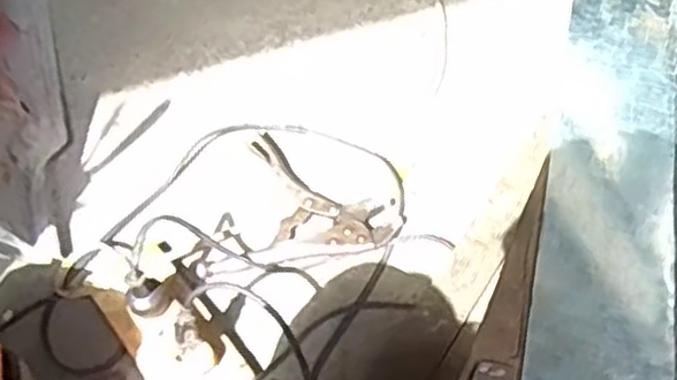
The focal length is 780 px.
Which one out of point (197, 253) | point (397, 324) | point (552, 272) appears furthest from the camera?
point (197, 253)

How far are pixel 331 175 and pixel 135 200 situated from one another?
224mm

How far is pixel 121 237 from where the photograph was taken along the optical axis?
0.918 m

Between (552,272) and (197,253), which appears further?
(197,253)

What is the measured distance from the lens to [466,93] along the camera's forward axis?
0.919 meters

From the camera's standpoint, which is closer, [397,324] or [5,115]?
[397,324]

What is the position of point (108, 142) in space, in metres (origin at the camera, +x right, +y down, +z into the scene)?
(-0.267, -0.055, 1.012)

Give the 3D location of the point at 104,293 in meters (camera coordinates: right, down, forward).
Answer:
(-0.230, 0.106, 0.844)

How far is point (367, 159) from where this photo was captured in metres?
0.909

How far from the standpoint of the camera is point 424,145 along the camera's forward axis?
0.895 m

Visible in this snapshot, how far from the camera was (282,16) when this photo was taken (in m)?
1.071

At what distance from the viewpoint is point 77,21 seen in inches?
44.96

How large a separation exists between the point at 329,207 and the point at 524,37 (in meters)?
0.316

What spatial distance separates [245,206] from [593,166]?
0.486 m

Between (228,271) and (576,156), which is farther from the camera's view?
(228,271)

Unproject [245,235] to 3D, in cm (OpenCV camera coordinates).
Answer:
(-9.6, 5.0, 88.3)

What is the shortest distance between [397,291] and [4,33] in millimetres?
611

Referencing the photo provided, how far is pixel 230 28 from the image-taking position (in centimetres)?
107.2

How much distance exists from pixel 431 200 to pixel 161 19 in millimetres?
478

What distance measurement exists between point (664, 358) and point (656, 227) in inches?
3.49

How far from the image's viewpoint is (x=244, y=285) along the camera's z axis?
2.793 feet

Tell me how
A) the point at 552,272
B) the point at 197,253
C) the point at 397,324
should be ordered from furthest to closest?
the point at 197,253, the point at 397,324, the point at 552,272

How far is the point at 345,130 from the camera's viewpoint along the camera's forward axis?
939 millimetres
